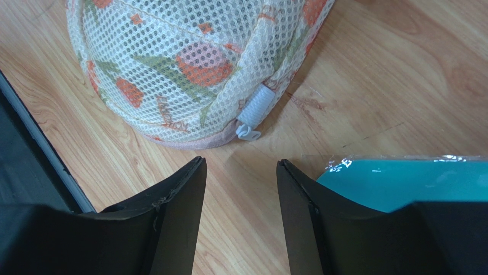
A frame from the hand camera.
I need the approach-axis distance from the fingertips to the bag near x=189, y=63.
2.5 centimetres

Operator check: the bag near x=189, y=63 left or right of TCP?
left

